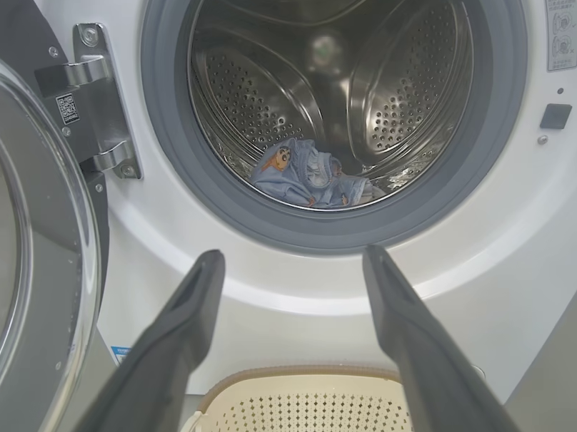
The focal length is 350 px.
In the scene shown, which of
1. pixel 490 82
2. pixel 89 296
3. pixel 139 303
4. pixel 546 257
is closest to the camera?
pixel 89 296

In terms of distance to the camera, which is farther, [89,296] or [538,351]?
[538,351]

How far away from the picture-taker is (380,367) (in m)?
0.441

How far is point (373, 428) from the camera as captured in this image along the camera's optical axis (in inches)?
18.41

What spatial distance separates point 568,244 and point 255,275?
32.7 cm

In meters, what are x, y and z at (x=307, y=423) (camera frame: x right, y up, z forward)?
(0.026, -0.275, 0.473)

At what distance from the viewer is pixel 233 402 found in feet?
1.435

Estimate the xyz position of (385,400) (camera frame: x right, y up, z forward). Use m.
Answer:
(0.121, -0.228, 0.436)

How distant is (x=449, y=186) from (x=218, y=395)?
34.6 centimetres

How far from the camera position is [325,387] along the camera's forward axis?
0.442m

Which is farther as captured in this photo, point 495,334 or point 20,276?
point 495,334

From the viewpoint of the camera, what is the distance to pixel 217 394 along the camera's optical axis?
0.416 metres

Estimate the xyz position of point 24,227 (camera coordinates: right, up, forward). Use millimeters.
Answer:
(-169, -7, 227)

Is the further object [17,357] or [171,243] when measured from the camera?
[171,243]

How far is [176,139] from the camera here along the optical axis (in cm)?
31.8

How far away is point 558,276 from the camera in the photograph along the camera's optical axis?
354mm

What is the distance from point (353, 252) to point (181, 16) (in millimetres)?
275

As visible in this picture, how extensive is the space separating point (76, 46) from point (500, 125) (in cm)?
35.7

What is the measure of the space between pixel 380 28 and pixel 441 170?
11.22 inches

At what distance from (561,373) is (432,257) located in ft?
1.340

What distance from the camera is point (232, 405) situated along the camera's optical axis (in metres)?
0.438

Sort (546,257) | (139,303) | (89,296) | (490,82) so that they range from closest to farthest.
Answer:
(89,296), (490,82), (546,257), (139,303)

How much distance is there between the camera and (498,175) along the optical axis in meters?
0.314
